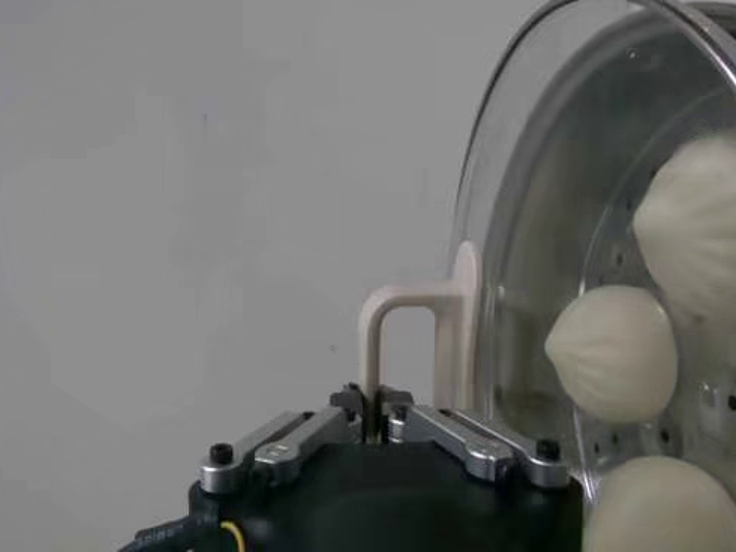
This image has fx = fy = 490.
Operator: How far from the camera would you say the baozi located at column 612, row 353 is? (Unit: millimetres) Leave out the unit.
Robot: 256
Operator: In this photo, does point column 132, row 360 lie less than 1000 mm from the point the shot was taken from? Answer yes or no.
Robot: yes
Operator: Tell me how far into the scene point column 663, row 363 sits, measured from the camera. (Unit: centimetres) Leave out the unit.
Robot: 25
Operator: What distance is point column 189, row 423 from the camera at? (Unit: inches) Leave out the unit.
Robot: 20
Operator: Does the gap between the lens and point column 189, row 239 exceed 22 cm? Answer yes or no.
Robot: yes
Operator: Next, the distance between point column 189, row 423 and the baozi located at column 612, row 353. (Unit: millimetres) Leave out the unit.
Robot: 427
